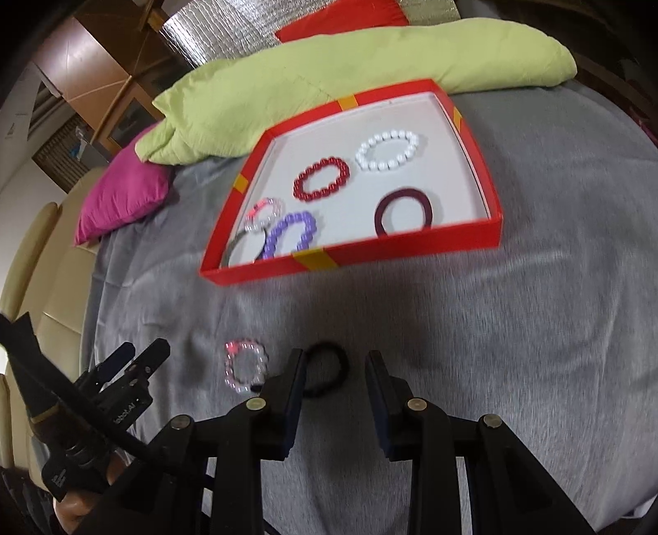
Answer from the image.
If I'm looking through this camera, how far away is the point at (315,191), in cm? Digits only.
23.7
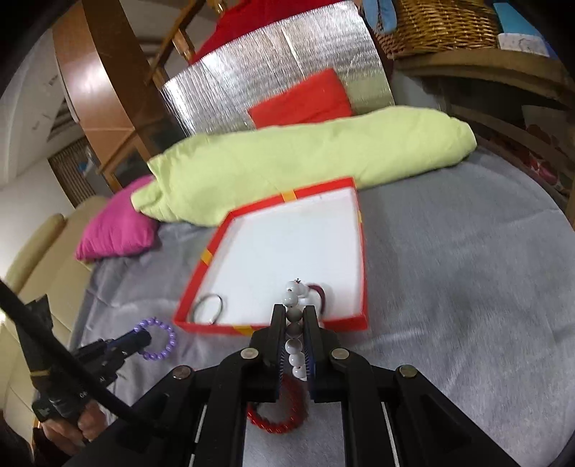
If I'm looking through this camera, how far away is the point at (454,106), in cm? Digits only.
58.7
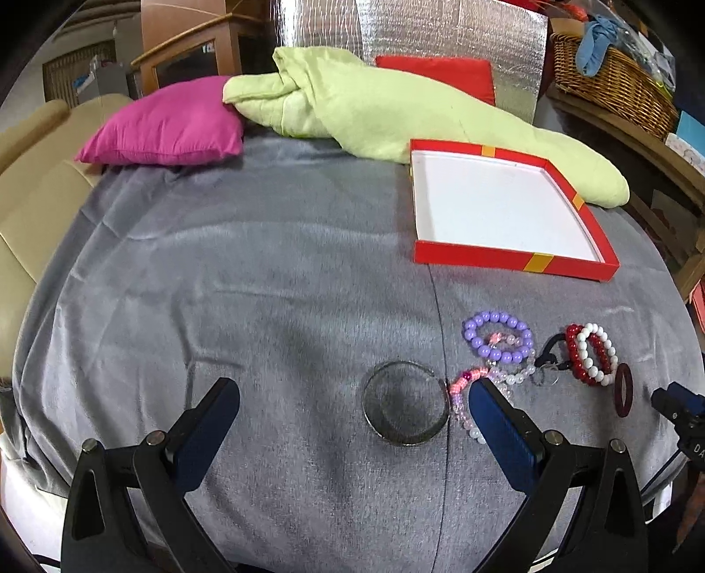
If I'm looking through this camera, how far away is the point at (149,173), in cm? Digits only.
39.1
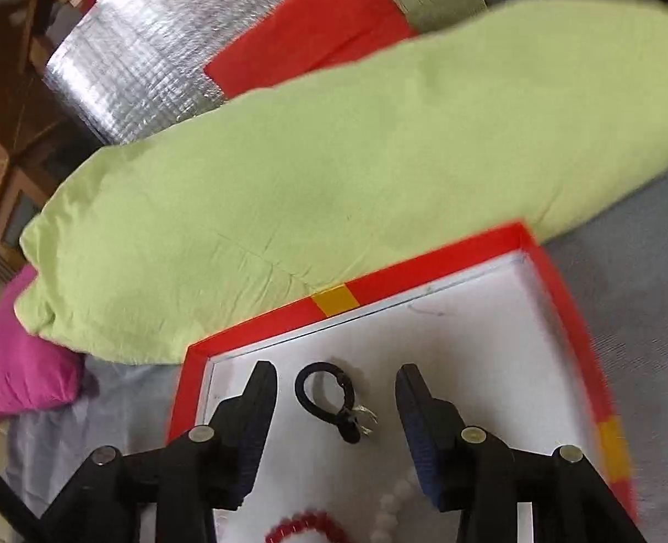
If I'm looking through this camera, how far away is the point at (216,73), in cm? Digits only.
62.9
